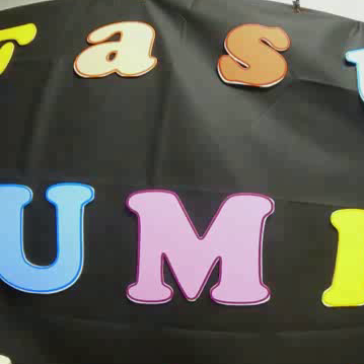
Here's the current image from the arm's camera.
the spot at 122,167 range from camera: 32.8 in
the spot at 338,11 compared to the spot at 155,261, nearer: the spot at 155,261
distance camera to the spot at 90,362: 28.9 in
